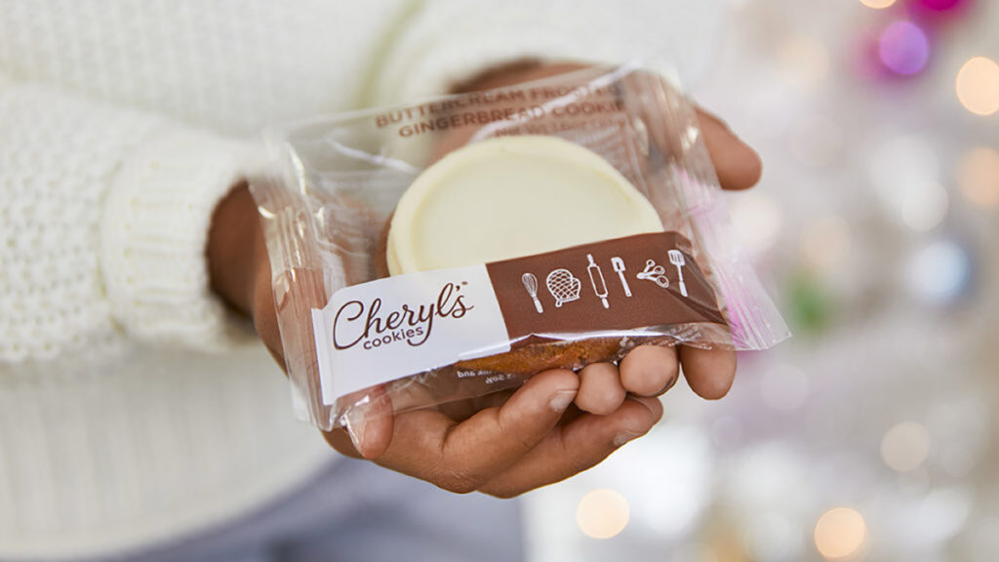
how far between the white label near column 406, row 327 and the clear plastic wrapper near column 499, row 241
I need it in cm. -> roughly 4 centimetres
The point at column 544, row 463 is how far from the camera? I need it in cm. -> roughly 25 centimetres
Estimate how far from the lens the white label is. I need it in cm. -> roughly 24 centimetres
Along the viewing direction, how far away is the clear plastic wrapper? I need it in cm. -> roughly 27 centimetres
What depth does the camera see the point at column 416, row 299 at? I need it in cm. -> roughly 25 centimetres
